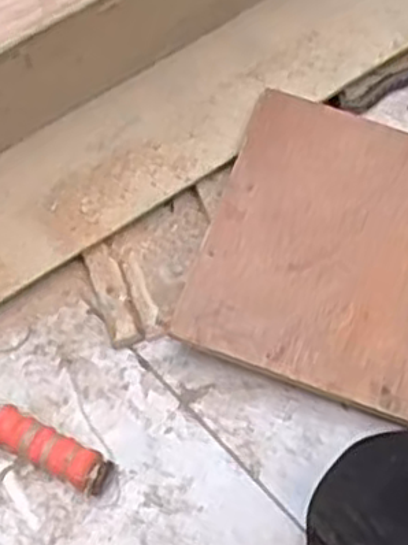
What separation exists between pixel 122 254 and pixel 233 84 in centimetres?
18.4

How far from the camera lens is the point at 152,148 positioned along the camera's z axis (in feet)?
2.58

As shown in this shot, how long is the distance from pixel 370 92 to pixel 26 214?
1.171 feet

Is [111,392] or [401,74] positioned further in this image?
[401,74]

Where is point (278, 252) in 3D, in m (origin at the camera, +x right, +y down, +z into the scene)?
(0.062, -0.016, 0.745)

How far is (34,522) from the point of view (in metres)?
0.67

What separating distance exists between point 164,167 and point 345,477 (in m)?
0.33

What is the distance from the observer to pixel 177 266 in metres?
0.79

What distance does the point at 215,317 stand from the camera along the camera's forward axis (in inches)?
28.03

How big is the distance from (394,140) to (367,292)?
0.502 feet

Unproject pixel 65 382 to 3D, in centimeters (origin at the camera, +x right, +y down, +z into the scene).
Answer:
(-11.6, 9.2, 73.0)

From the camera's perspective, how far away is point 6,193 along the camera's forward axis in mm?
751

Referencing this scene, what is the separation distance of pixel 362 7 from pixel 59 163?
1.068ft

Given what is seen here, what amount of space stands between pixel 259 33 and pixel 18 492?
464 mm

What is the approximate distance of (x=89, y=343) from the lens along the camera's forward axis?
75.1 cm

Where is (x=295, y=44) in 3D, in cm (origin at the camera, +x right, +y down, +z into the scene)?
(8.3, -20.9, 83.5)

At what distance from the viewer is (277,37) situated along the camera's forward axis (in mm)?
835

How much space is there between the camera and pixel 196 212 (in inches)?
32.09

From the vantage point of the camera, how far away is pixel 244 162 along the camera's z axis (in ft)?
2.55
